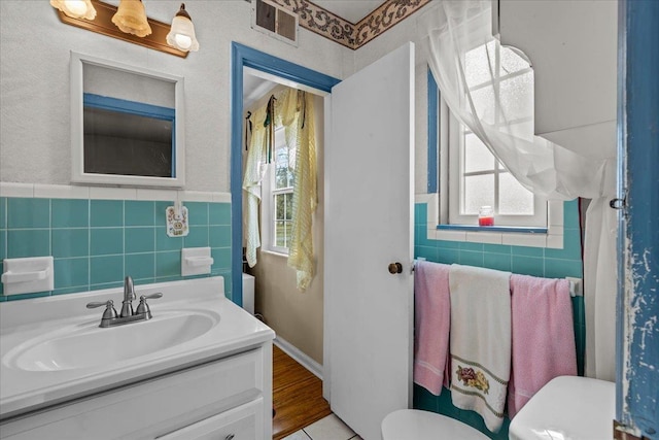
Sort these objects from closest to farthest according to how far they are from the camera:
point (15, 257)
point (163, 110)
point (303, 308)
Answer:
point (15, 257) < point (163, 110) < point (303, 308)

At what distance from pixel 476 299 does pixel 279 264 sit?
1936 mm

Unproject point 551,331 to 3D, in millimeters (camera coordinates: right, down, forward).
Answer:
(782, 392, 1060)

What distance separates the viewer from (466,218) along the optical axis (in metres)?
1.47

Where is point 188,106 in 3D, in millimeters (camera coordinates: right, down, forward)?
(-634, -511, 1356)

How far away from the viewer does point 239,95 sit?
1.49 meters

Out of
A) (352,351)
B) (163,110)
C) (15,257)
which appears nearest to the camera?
(15,257)

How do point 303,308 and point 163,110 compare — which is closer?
point 163,110

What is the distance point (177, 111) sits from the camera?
4.31 ft

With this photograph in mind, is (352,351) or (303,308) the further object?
(303,308)

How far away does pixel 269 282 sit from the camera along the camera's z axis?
3.02 m

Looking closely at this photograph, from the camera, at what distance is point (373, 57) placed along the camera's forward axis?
6.09 ft

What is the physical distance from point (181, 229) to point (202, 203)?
0.48 feet

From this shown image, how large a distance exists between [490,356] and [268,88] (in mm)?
2643

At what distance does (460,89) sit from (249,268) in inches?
113

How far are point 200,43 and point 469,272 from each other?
1.57m

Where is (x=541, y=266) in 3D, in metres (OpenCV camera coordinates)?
(0.81, 0.18, 1.16)

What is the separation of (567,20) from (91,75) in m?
1.47

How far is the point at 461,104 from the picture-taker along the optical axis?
118 centimetres

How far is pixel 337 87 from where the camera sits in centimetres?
182

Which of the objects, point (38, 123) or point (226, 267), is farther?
point (226, 267)

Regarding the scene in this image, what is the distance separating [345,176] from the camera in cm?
177

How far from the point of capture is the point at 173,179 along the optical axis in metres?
1.30
